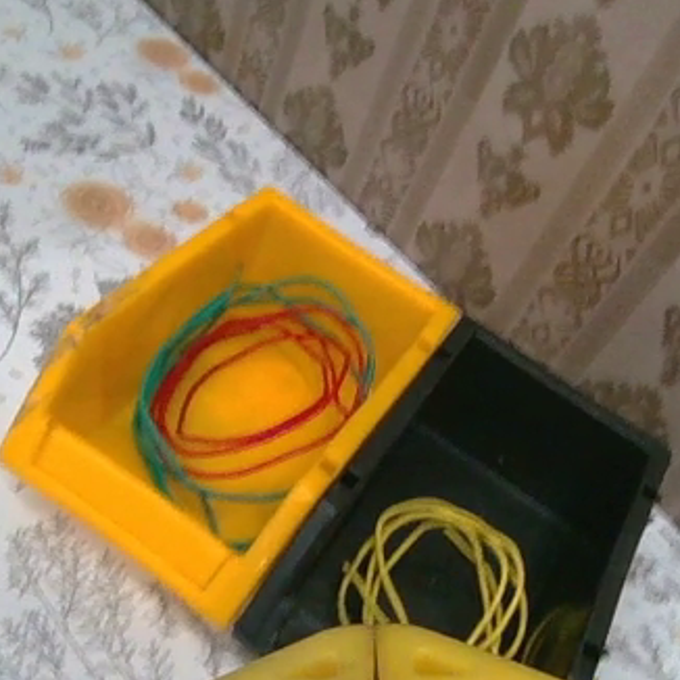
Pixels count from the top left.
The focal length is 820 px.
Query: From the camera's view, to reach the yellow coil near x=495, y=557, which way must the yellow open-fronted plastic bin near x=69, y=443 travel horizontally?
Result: right
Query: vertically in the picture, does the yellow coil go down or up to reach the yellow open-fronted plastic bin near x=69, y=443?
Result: up
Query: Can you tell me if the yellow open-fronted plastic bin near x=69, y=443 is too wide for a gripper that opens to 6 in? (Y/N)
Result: N
